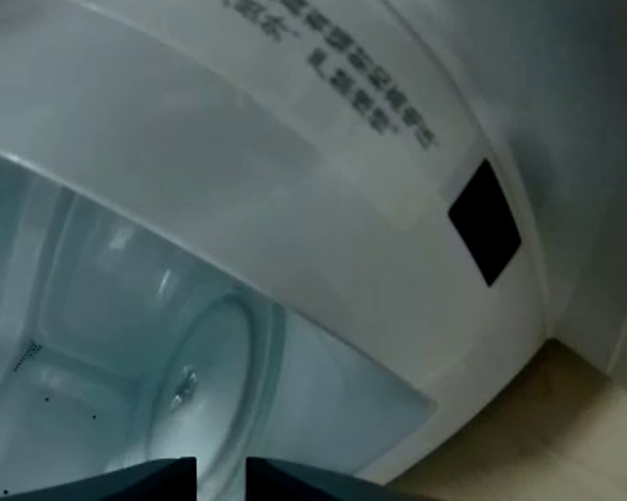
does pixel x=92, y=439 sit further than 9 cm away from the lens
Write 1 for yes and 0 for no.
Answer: 1
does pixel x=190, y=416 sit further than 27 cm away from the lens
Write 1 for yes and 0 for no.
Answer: 0
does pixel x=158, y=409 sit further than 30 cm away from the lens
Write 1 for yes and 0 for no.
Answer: 0
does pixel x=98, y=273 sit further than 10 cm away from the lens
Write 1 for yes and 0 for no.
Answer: 1
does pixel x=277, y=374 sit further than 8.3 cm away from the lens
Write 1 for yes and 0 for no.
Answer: 1
